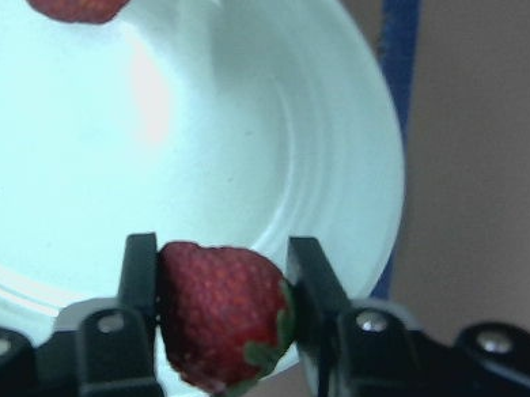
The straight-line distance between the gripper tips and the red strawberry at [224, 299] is 25 millimetres.
